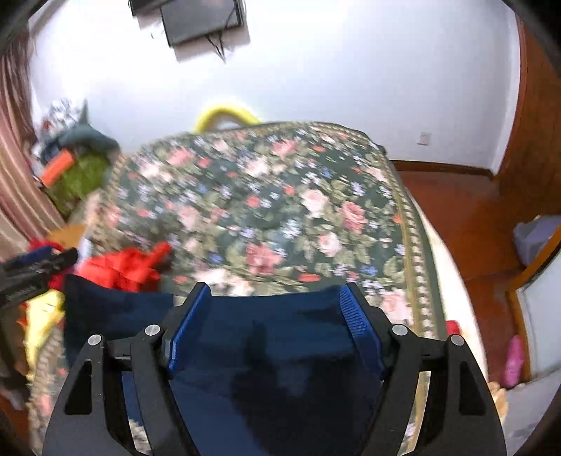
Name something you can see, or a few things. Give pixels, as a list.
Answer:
- navy garment (267,351)

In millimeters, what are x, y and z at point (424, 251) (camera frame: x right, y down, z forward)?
(262, 32, 310)

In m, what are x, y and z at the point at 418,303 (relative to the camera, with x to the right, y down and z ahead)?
(0.211, 0.104, 0.253)

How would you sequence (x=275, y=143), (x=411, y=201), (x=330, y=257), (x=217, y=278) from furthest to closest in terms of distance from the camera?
(x=275, y=143)
(x=411, y=201)
(x=330, y=257)
(x=217, y=278)

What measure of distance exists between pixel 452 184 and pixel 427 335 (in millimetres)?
1472

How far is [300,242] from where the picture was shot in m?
0.328

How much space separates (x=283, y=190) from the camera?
364 mm

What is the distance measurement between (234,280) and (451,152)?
1707 millimetres

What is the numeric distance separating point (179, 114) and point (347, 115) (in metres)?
0.992

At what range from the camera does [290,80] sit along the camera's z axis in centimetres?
93.5

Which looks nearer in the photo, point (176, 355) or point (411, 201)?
point (176, 355)

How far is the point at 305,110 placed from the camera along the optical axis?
106.5cm

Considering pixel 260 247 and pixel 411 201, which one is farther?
pixel 411 201

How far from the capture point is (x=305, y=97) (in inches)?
39.60

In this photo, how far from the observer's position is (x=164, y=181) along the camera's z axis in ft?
1.431

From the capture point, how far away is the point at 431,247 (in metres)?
0.319

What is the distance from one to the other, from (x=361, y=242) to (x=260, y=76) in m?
1.051

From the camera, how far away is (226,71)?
89.9cm
